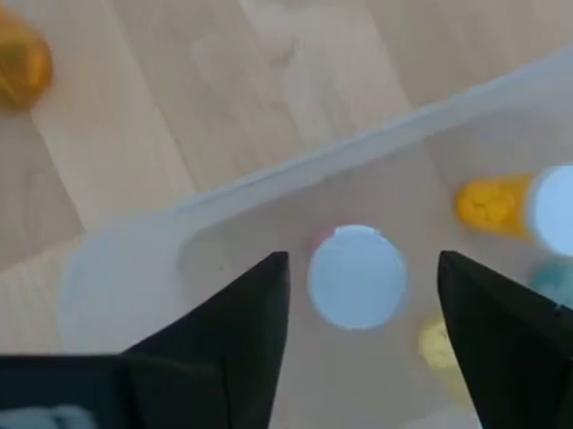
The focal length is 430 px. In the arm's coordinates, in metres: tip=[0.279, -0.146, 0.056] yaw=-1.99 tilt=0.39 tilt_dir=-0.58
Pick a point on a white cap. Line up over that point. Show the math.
White cap: at (356, 269)
Where the gripper would land: (362, 265)
Error right in the picture ≈ -0.002 m
Error up in the picture ≈ -0.001 m
Picture right, in the arm's axes = (cos(yaw), sin(yaw)) = (cos(-1.99), sin(-1.99)) = (-0.407, -0.913)
Picture up, in the arm's axes = (-sin(yaw), cos(yaw)) = (0.913, -0.407)
Move = error right · picture right + error up · picture up = -0.002 · (-0.407, -0.913) + (-0.001) · (0.913, -0.407) = (0.000, 0.002) m
Target = tip + move = (0.279, -0.146) + (0.000, 0.002) = (0.279, -0.144) m
Length of the move = √(0.000² + 0.002²) = 0.002 m
Lined up before the move (within 0.02 m)? 0.002 < 0.02, so yes
